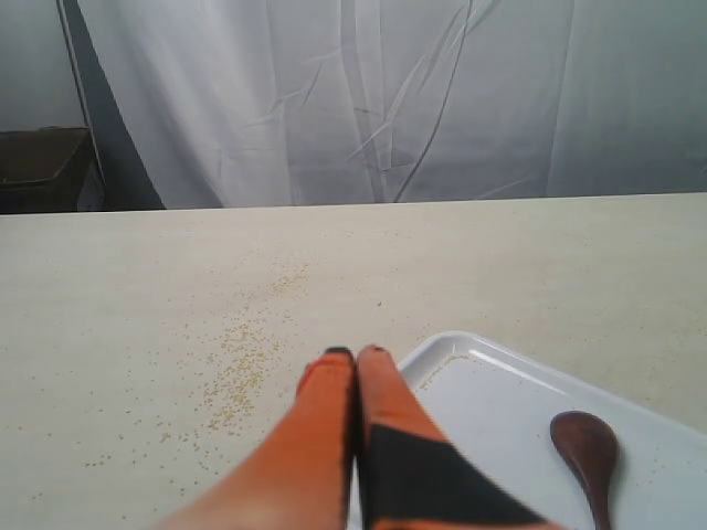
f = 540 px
[INFO] estimated depth of the tabletop near [238, 370]: 0.414 metres
[INFO] viewer distance to point [345, 194]: 0.842 metres
[INFO] depth of point [209, 382]: 0.404 metres
[INFO] closer one (the tray near [497, 387], point [407, 228]): the tray near [497, 387]
